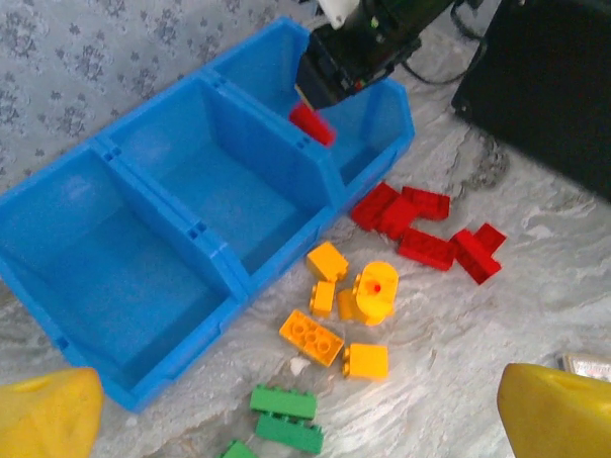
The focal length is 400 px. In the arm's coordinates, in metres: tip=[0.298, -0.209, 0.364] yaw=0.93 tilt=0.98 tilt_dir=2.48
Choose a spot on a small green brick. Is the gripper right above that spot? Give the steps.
Small green brick: pixel (274, 428)
Going straight down, the gripper lands at: (289, 451)
Offset right in the image ~ -0.015 m
Offset up in the image ~ 0.018 m
Image right, in the arm's axes = (cos(yaw), sin(yaw)) = (cos(0.93), sin(0.93)) = (0.598, 0.802)
Image up, in the arm's axes = (-sin(yaw), cos(yaw)) = (-0.802, 0.598)
Move = offset right * image right + offset up * image up = -0.015 * (0.598, 0.802) + 0.018 * (-0.802, 0.598) = (-0.023, -0.001) m
Target = tip + move = (0.298, -0.209) + (-0.023, -0.001) = (0.275, -0.210) m
Distance to move = sqrt((-0.023)**2 + (-0.001)**2) = 0.023 m
Lined up (within 0.02 m)? 0.023 >= 0.02, so no
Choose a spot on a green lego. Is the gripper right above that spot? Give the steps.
Green lego: pixel (277, 400)
Going straight down, the gripper lands at: (289, 451)
Offset right in the image ~ -0.012 m
Offset up in the image ~ 0.042 m
Image right, in the arm's axes = (cos(yaw), sin(yaw)) = (cos(0.93), sin(0.93)) = (0.598, 0.802)
Image up, in the arm's axes = (-sin(yaw), cos(yaw)) = (-0.802, 0.598)
Move = offset right * image right + offset up * image up = -0.012 * (0.598, 0.802) + 0.042 * (-0.802, 0.598) = (-0.041, 0.015) m
Target = tip + move = (0.298, -0.209) + (-0.041, 0.015) = (0.257, -0.194) m
Distance to move = sqrt((-0.041)**2 + 0.015**2) = 0.044 m
Lined up (within 0.02 m)? 0.044 >= 0.02, so no
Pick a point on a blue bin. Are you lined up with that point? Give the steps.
Blue bin: pixel (142, 241)
Going straight down, the gripper lands at: (289, 451)
Offset right in the image ~ -0.186 m
Offset up in the image ~ 0.229 m
Image right, in the arm's axes = (cos(yaw), sin(yaw)) = (cos(0.93), sin(0.93)) = (0.598, 0.802)
Image up, in the arm's axes = (-sin(yaw), cos(yaw)) = (-0.802, 0.598)
Move = offset right * image right + offset up * image up = -0.186 * (0.598, 0.802) + 0.229 * (-0.802, 0.598) = (-0.295, -0.012) m
Target = tip + move = (0.298, -0.209) + (-0.295, -0.012) = (0.003, -0.221) m
Distance to move = sqrt((-0.295)**2 + (-0.012)**2) = 0.295 m
Lined up (within 0.02 m)? 0.295 >= 0.02, so no
